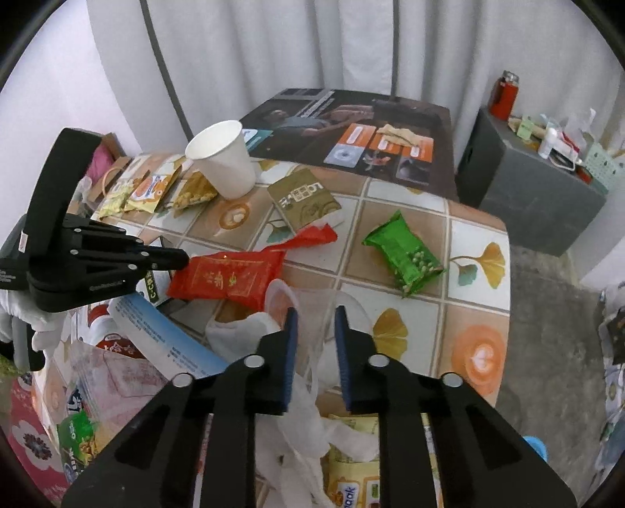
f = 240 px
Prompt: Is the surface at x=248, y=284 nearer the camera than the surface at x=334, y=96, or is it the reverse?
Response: surface at x=248, y=284

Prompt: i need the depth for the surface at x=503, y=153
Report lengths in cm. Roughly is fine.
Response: 48

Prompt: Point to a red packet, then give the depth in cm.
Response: x=229, y=277, 21cm

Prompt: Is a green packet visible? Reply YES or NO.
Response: YES

